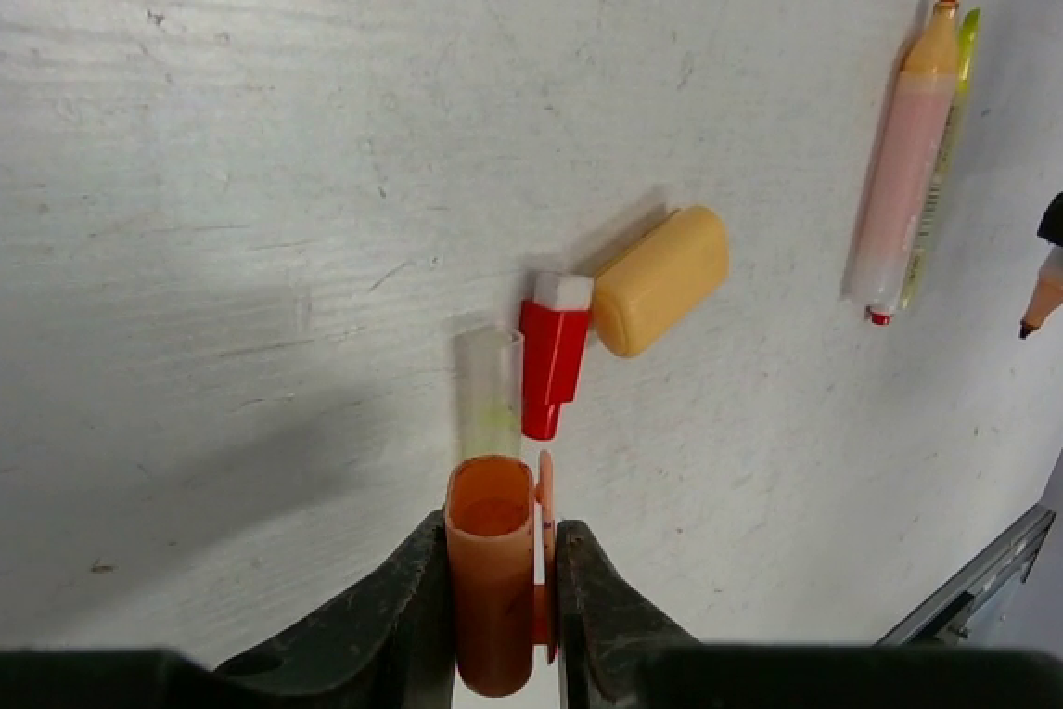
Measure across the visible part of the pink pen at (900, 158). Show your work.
True span ≈ 1.9 cm
Opposite edges: (880, 153), (932, 167)
Span in the image = √((932 − 880)² + (167 − 153)²) = 54 px
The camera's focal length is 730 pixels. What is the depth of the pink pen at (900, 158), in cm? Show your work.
Distance from the camera = focal length × true span ÷ span in the image = 730 × 1.9 ÷ 54 = 25.7 cm
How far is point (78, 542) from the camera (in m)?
0.129
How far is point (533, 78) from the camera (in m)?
0.152
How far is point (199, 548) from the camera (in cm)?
14.5
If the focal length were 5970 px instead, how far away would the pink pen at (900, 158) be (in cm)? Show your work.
Distance from the camera = focal length × true span ÷ span in the image = 5970 × 1.9 ÷ 54 = 210.1 cm
